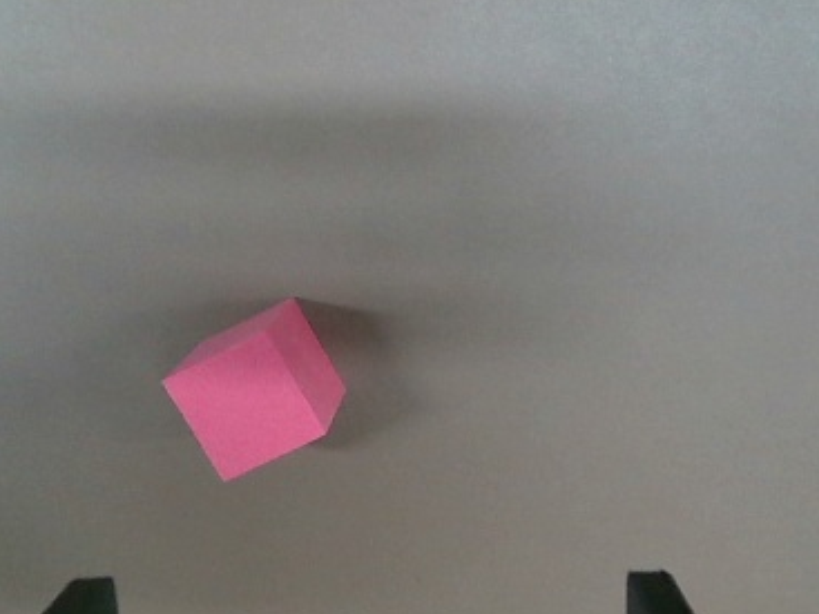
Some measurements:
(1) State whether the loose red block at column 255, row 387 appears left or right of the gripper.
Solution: Left
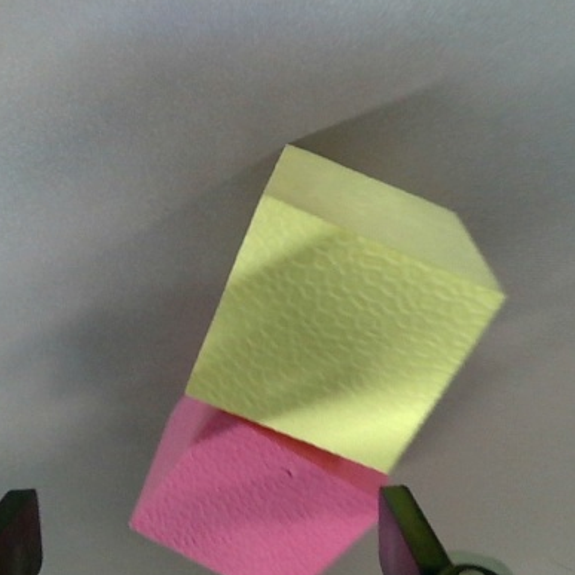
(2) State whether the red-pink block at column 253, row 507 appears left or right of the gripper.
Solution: Right
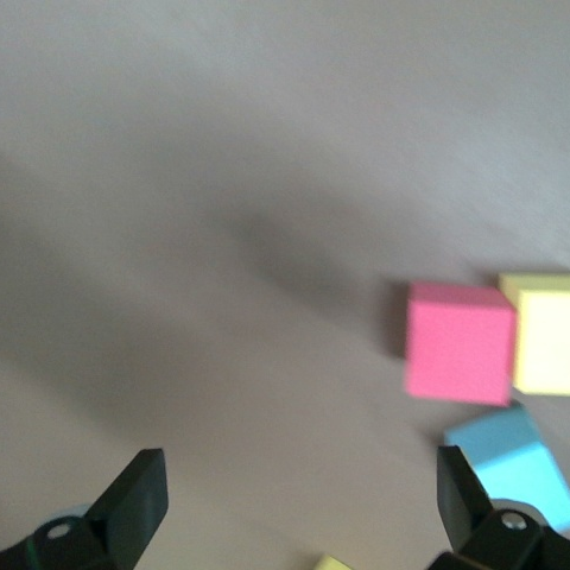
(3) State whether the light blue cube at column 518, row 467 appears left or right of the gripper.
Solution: Right
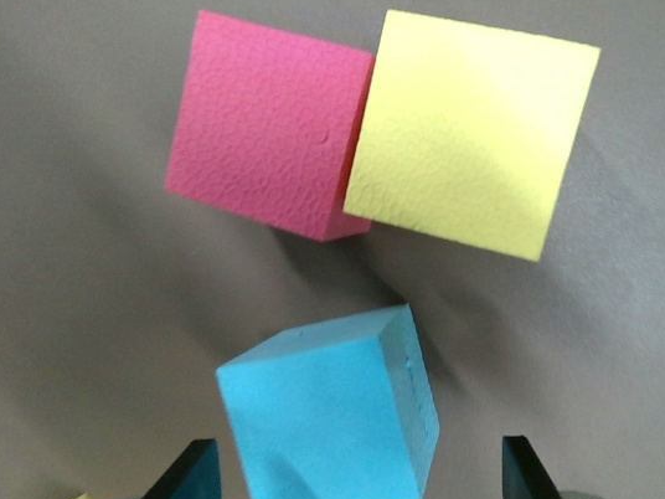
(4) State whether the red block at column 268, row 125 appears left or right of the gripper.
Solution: Left
